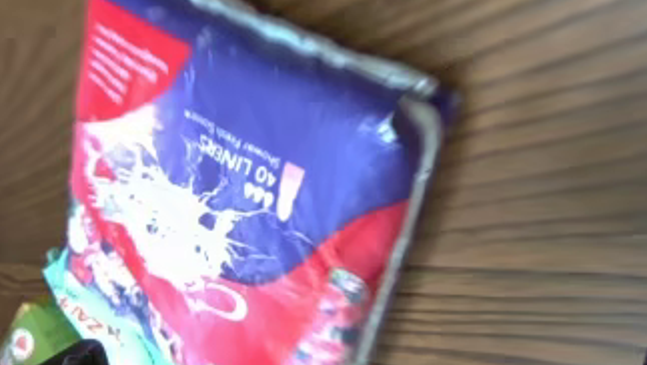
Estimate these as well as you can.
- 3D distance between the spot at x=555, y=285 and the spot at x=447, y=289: 39 millimetres
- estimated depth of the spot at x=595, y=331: 197 millimetres
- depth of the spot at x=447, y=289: 226 millimetres
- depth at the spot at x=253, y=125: 186 millimetres
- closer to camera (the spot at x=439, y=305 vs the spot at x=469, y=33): the spot at x=469, y=33
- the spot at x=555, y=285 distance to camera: 201 millimetres
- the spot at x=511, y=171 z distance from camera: 201 millimetres
